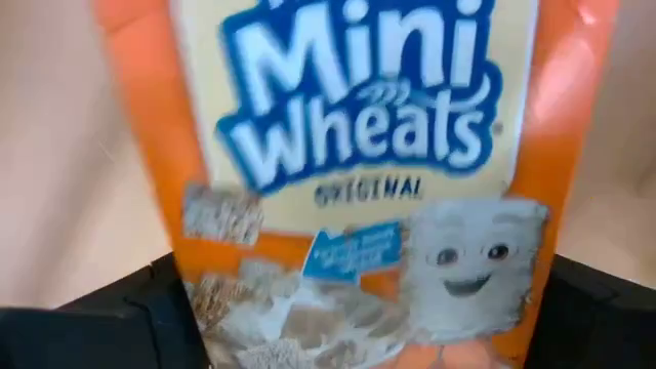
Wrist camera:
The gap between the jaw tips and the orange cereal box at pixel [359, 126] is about 6 centimeters.
